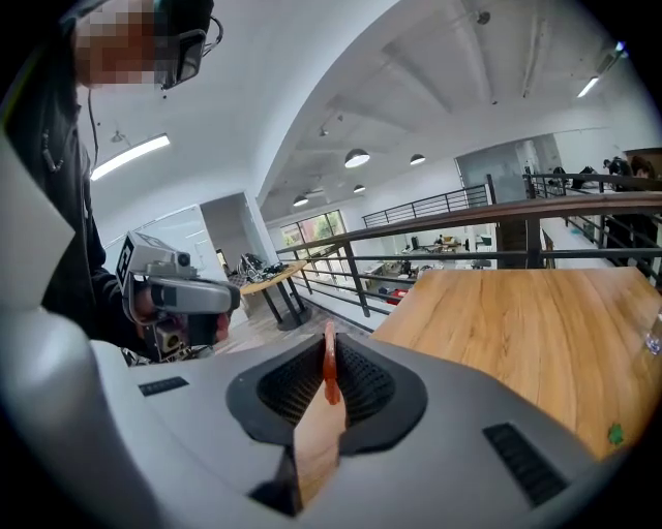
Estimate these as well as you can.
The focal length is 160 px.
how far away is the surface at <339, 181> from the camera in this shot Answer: 224.4 inches
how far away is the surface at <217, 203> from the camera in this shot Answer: 100.4 inches
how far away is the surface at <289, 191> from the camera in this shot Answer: 212.0 inches
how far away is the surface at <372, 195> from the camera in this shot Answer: 255.3 inches
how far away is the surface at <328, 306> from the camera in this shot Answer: 81.2 inches
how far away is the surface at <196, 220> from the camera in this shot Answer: 86.8 inches
